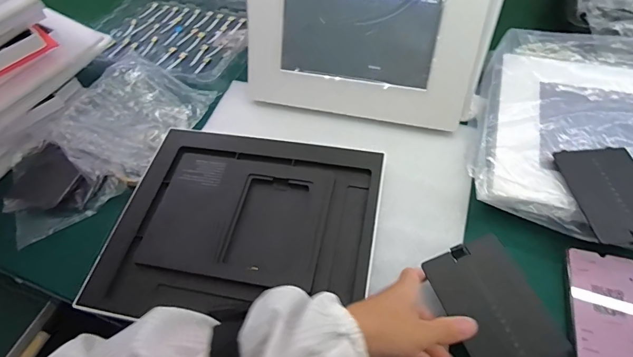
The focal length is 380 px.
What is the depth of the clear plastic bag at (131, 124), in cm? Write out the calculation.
Edge pixels: (77, 168), (171, 74)
Real span ~ 18.8 cm
Span in the image = sqrt((171 - 77)**2 + (168 - 74)**2) = 133 px
Depth = focal length * real span / span in the image = 380 * 18.8 / 133 = 53.7 cm
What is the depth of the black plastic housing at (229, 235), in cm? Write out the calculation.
Edge pixels: (107, 239), (370, 270)
Real span ~ 31.1 cm
Span in the image = sqrt((370 - 107)**2 + (270 - 239)**2) = 265 px
Depth = focal length * real span / span in the image = 380 * 31.1 / 265 = 44.6 cm
